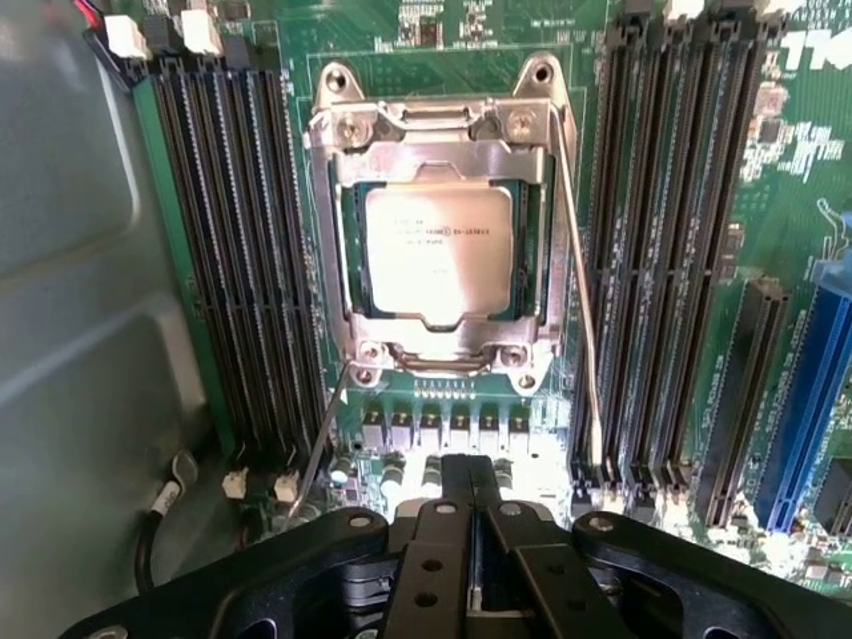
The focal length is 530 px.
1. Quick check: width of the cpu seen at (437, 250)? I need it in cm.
I'd put it at 4.5 cm.
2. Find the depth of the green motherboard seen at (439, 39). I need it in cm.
Depth: 13.9 cm.
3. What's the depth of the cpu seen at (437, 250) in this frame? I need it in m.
The depth is 0.156 m.
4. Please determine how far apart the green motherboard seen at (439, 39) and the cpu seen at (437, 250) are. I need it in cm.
Roughly 5.7 cm in a straight line.
